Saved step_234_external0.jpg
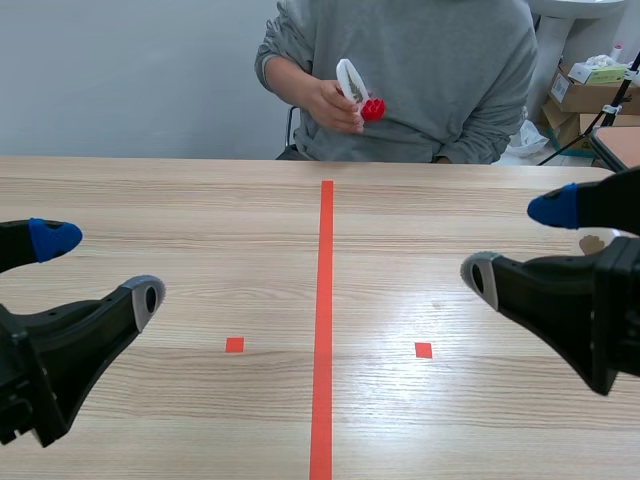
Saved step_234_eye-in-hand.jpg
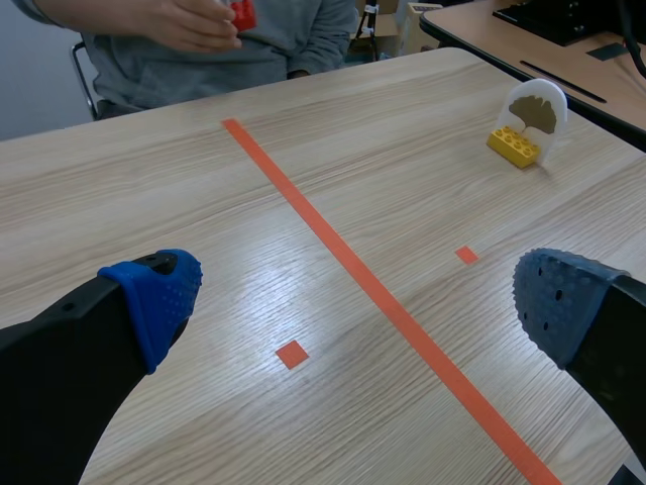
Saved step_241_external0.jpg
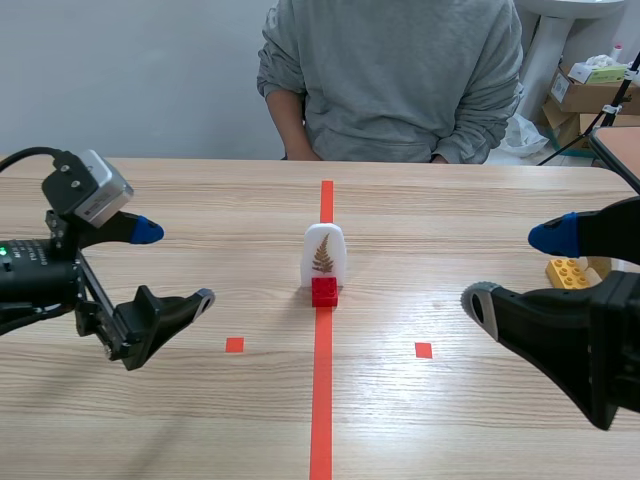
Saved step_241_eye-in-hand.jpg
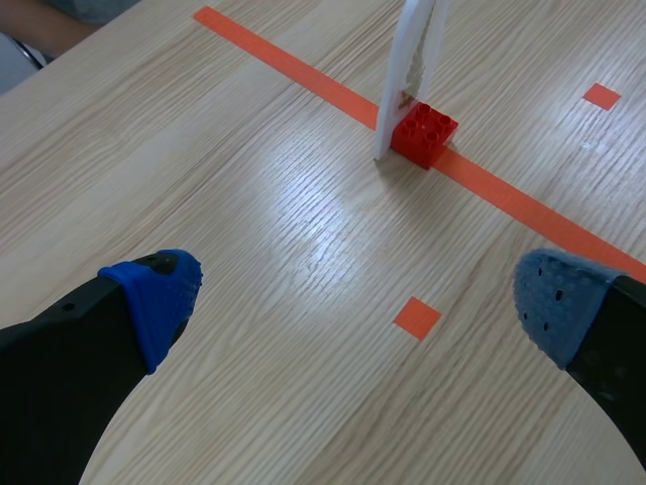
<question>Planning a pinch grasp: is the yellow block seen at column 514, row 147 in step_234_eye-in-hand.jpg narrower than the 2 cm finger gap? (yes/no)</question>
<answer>no</answer>
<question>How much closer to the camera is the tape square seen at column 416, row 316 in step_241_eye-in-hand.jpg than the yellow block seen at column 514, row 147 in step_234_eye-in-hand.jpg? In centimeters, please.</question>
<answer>28.8 cm</answer>
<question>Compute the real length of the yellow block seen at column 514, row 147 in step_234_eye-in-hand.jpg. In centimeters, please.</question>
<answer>6.9 cm</answer>
